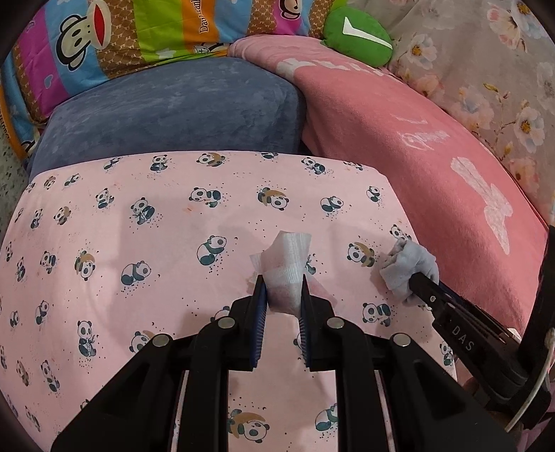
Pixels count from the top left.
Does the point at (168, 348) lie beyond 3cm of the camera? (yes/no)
Yes.
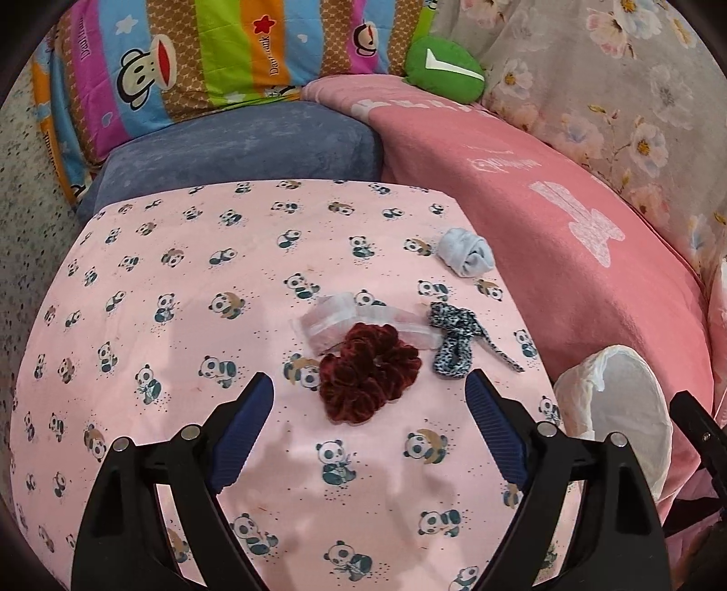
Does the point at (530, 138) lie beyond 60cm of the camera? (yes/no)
Yes.
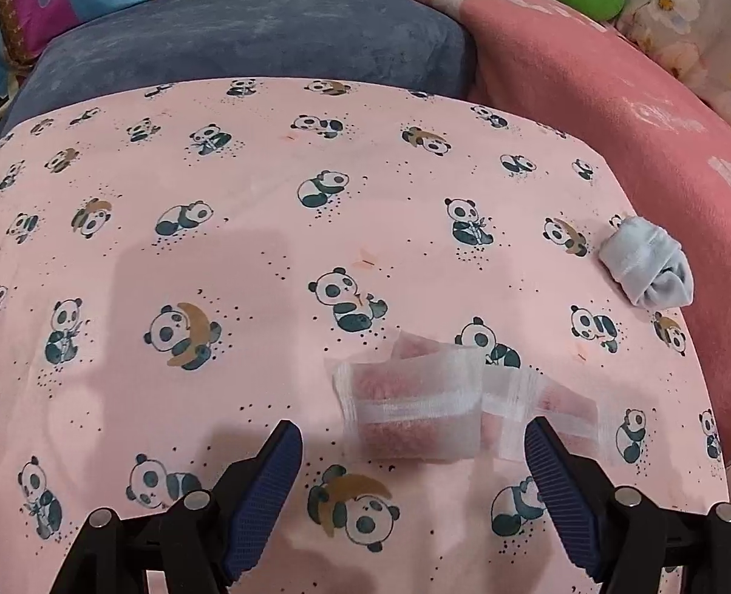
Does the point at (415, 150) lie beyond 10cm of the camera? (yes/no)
Yes.
